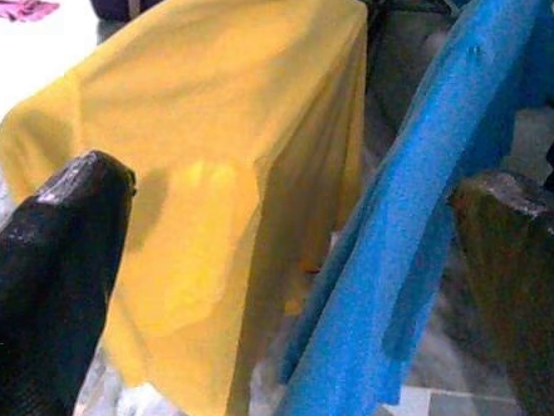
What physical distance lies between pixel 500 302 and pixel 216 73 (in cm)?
26.8

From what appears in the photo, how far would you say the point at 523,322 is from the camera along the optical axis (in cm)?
8.3

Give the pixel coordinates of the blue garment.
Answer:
(434, 164)

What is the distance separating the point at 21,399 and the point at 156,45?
9.65 inches

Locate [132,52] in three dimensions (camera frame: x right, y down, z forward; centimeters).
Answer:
(-7.7, -8.3, 26.4)

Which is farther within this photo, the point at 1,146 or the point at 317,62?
the point at 317,62

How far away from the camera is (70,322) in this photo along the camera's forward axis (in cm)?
7.2

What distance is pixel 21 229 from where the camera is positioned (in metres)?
0.07

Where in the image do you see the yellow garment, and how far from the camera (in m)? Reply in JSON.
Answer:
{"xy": [207, 127], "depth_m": 0.330}

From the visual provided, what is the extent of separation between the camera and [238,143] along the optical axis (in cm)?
34.2

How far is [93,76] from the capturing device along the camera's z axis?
249 mm

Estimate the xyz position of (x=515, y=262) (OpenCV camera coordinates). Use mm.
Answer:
(38, 8, 85)

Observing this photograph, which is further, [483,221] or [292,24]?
[292,24]

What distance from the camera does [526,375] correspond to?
8.3 centimetres

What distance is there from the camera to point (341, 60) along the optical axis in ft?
1.44

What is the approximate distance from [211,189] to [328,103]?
165 millimetres

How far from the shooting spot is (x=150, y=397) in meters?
0.84

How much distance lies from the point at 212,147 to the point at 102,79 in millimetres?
95

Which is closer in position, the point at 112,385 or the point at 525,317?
the point at 525,317
